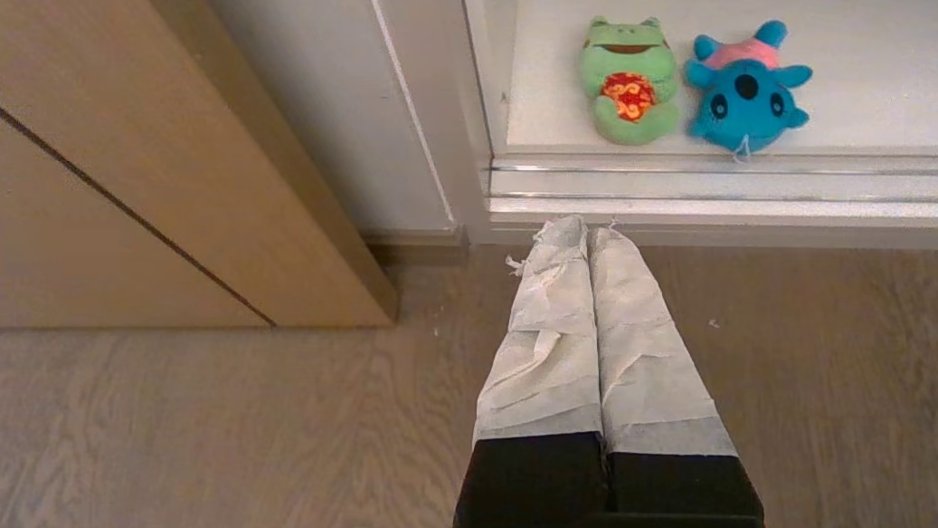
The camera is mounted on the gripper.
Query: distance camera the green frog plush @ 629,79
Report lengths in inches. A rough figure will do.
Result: The green frog plush @ 629,79 is at a depth of 29 in.
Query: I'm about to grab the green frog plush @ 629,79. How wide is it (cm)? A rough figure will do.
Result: The physical width of the green frog plush @ 629,79 comes out to 13 cm.
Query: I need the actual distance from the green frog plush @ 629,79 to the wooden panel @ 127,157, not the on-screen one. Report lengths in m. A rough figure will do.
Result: The direct distance between the green frog plush @ 629,79 and the wooden panel @ 127,157 works out to 0.55 m.
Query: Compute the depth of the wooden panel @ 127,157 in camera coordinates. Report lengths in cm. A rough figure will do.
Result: The range from the camera to the wooden panel @ 127,157 is 42 cm.
